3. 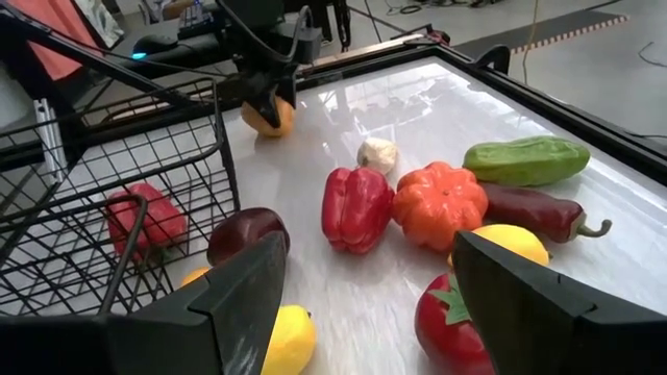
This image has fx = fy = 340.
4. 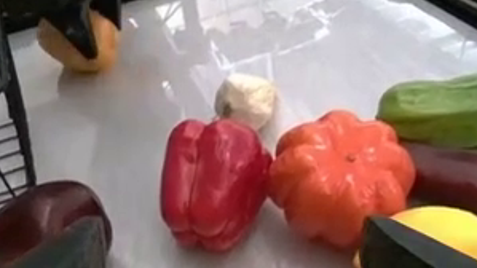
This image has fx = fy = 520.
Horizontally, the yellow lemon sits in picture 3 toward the right.
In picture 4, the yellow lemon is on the right.
